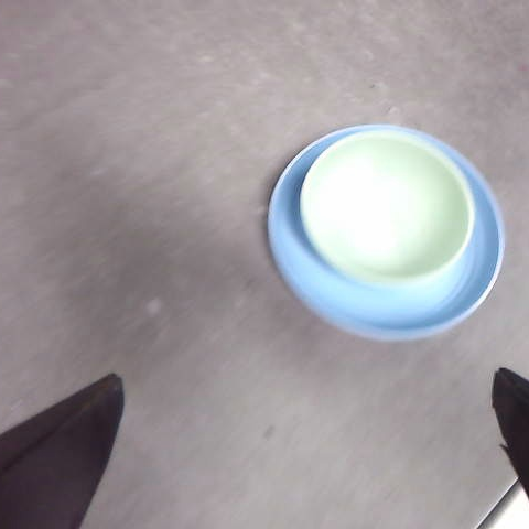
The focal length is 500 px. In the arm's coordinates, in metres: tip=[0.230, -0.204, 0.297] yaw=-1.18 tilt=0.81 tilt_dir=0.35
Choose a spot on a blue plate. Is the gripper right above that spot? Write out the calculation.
Blue plate: at (371, 311)
Where the gripper would land: (294, 467)
Error right in the image ≈ 0.063 m
Error up in the image ≈ 0.118 m
Image right, in the arm's axes = (cos(yaw), sin(yaw)) = (cos(-1.18), sin(-1.18)) = (0.381, -0.925)
Image up, in the arm's axes = (-sin(yaw), cos(yaw)) = (0.925, 0.381)
Move = error right × image right + error up × image up = 0.063 × (0.381, -0.925) + 0.118 × (0.925, 0.381) = (0.133, -0.013) m
Goal = tip + move = (0.230, -0.204) + (0.133, -0.013) = (0.363, -0.217) m
Length of the move = √(0.133² + (-0.013)²) = 0.134 m
Lined up (within 0.02 m)? 0.134 ≥ 0.02, so no
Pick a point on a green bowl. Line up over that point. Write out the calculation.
Green bowl: at (386, 204)
Where the gripper would land: (294, 467)
Error right in the image ≈ 0.081 m
Error up in the image ≈ 0.222 m
Image right, in the arm's axes = (cos(yaw), sin(yaw)) = (cos(-1.18), sin(-1.18)) = (0.381, -0.925)
Image up, in the arm's axes = (-sin(yaw), cos(yaw)) = (0.925, 0.381)
Move = error right × image right + error up × image up = 0.081 × (0.381, -0.925) + 0.222 × (0.925, 0.381) = (0.236, 0.010) m
Goal = tip + move = (0.230, -0.204) + (0.236, 0.010) = (0.466, -0.194) m
Length of the move = √(0.236² + 0.010²) = 0.236 m
Lined up before the move (within 0.02 m)? 0.236 ≥ 0.02, so no
